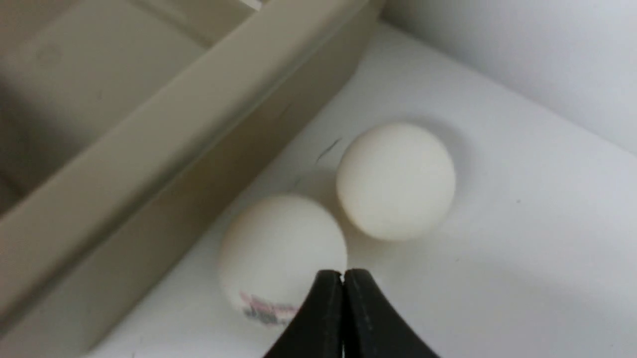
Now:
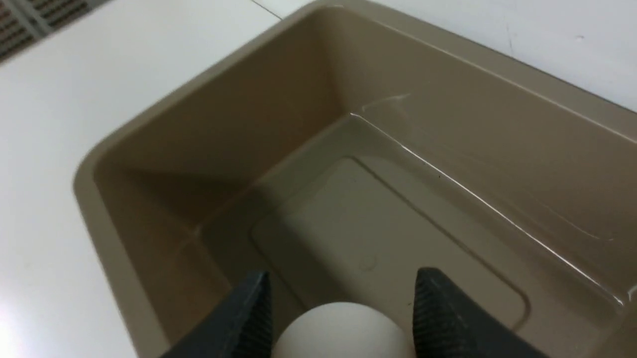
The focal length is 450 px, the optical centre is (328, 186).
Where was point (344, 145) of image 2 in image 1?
out of view
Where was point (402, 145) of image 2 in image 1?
out of view
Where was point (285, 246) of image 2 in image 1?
out of view
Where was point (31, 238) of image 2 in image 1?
out of view
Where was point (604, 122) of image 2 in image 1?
out of view
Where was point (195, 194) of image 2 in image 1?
out of view
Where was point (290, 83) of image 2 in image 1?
out of view
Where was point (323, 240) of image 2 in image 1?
out of view
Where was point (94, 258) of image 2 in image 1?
out of view
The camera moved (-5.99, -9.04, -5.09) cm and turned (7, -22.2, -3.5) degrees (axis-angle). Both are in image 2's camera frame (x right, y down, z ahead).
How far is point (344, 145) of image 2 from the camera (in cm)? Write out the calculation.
Match in image 1: out of view, so can't triangulate
Depth by eye ≈ 36.4 cm
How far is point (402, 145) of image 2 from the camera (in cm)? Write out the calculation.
Match in image 1: out of view, so can't triangulate
Depth by eye ≈ 35.0 cm
